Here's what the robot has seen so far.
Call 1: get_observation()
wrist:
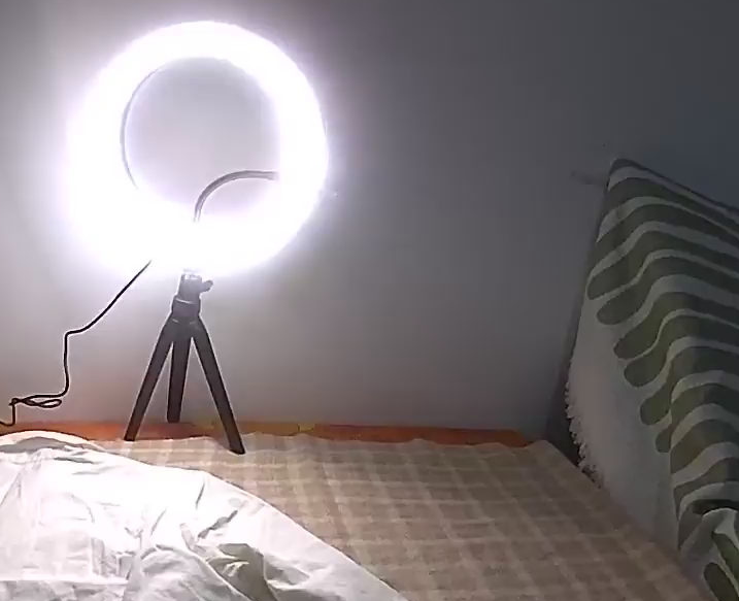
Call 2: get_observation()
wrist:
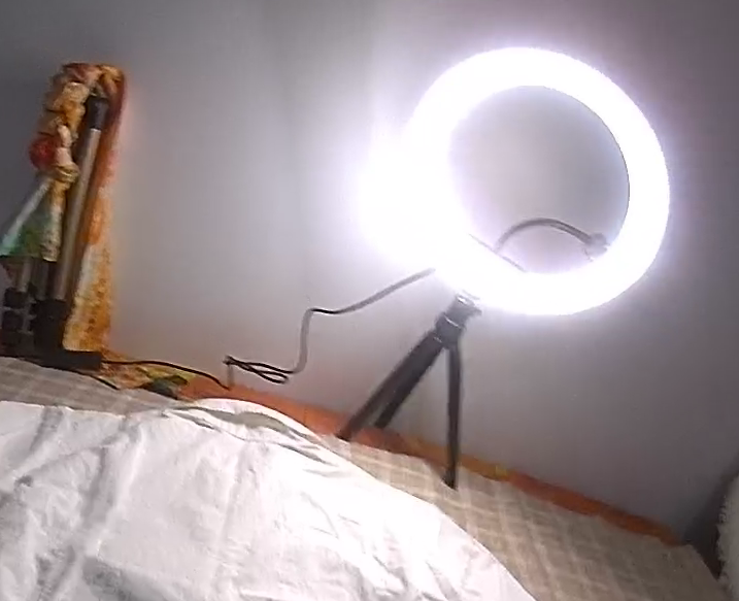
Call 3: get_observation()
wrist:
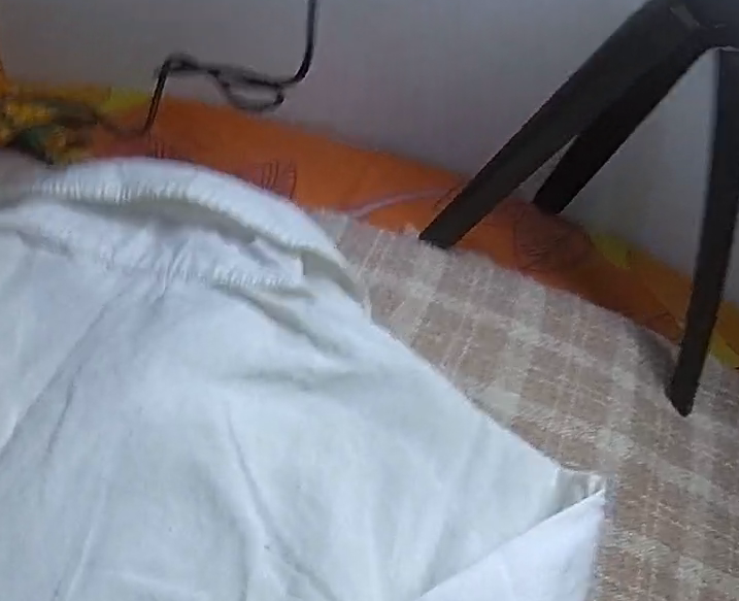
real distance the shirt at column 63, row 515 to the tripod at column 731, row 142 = 26.9 centimeters.
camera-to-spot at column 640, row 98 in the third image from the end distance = 87.9 centimeters.
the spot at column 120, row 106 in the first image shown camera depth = 65.7 centimeters.
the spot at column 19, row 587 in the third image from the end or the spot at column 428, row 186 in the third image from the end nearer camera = The spot at column 19, row 587 in the third image from the end.
